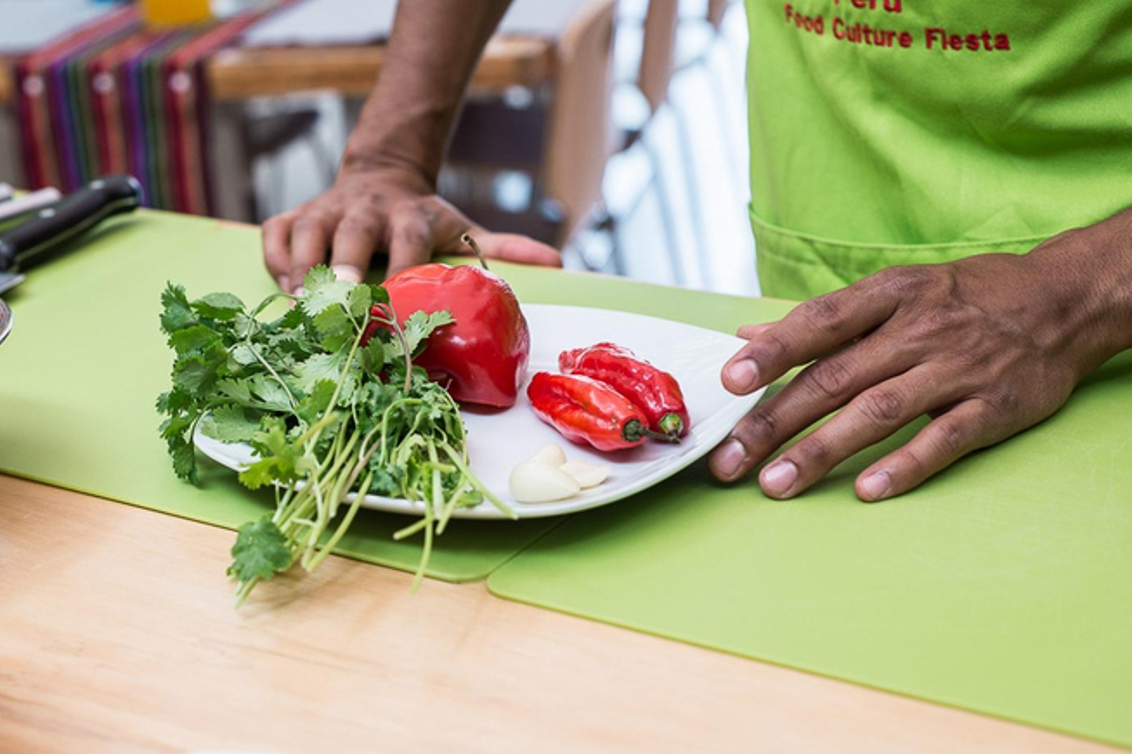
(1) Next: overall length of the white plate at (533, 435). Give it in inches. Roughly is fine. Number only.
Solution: 10
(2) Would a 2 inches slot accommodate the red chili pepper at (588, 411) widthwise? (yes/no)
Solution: yes
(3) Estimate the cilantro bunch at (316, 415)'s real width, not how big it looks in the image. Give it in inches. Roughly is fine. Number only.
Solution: 6
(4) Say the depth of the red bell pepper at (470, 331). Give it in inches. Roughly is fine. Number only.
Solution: 37
